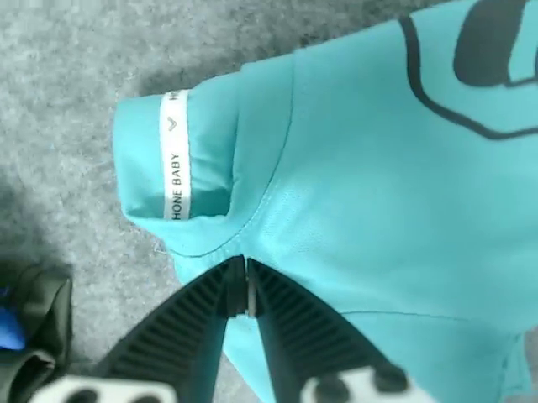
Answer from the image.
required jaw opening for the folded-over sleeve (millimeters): 66
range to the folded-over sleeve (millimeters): 145
